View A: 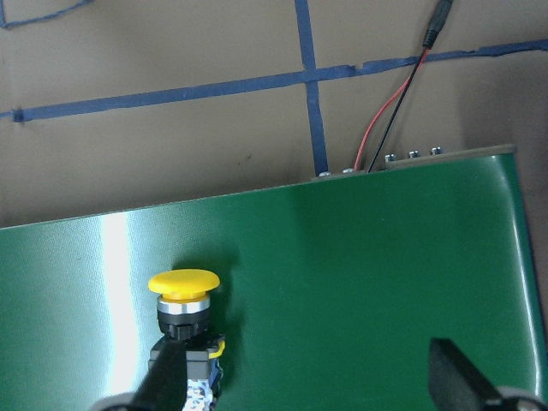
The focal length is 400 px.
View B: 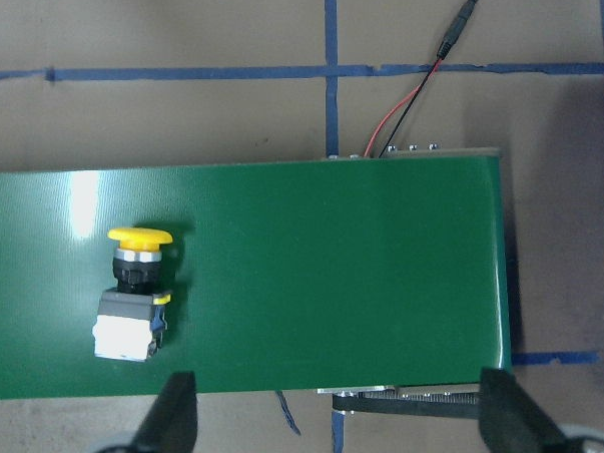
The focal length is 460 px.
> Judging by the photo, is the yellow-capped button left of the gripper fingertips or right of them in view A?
left
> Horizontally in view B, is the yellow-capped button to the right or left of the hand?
left
